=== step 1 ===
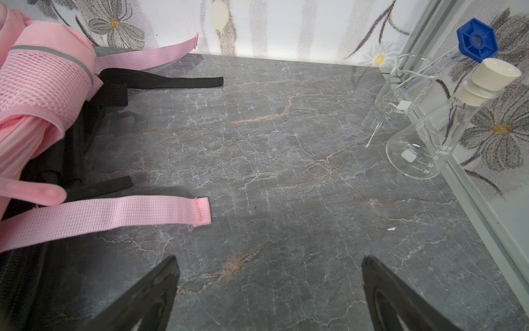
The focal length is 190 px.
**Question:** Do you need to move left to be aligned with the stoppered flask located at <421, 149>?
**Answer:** Nope.

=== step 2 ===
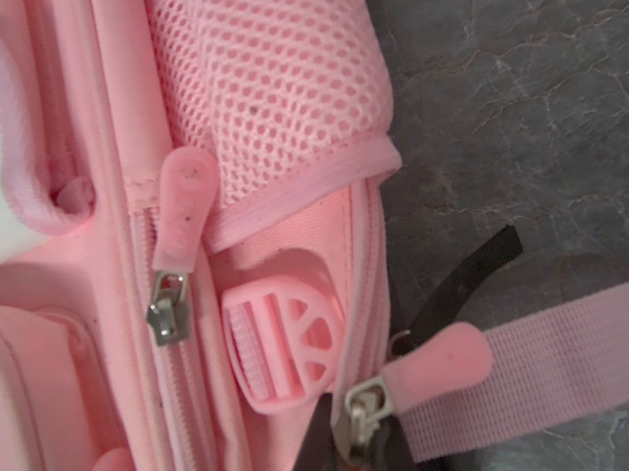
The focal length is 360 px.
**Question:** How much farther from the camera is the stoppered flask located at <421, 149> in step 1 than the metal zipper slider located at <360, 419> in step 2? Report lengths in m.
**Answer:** 0.169 metres.

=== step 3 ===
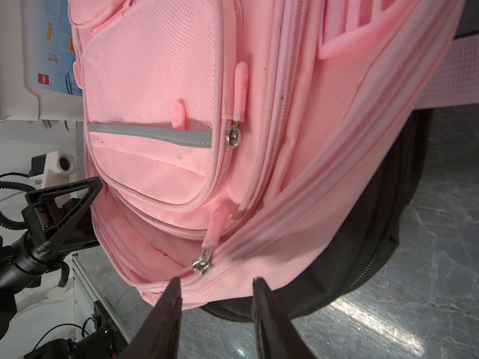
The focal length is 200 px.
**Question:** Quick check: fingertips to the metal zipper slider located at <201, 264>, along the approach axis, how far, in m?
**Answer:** Roughly 0.018 metres.

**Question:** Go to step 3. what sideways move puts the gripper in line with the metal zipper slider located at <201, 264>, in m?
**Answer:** 0.008 metres left.

